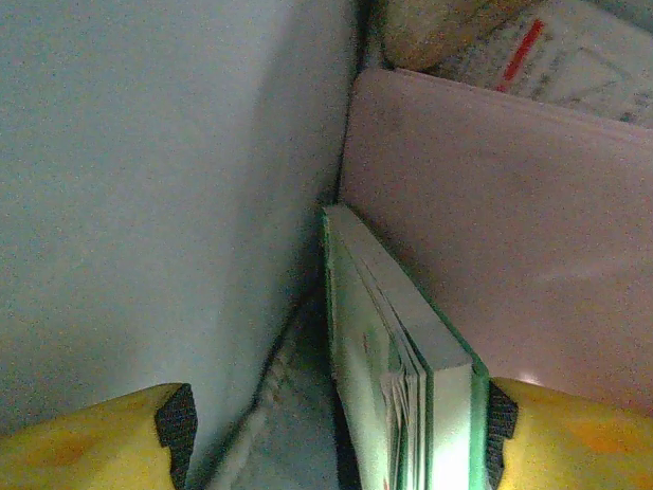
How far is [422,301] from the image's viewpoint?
4.24 inches

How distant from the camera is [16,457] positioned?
6.2 centimetres

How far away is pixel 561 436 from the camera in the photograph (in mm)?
64

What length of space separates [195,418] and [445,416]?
56mm

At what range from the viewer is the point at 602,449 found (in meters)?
0.060

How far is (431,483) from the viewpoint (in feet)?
0.302

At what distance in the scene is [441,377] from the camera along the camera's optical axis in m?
0.085

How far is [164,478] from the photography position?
0.078 meters

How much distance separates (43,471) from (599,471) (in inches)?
3.04

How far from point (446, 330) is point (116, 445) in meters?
0.069

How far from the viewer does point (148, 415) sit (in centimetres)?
7.4

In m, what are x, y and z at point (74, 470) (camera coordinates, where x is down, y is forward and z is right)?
(0.032, 0.058, -0.035)

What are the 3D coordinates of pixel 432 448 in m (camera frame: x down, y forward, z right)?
(0.044, 0.089, 0.023)

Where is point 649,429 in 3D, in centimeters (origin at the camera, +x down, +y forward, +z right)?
(3.0, 6.5, 5.2)

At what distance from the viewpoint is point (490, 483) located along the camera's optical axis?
0.293 ft
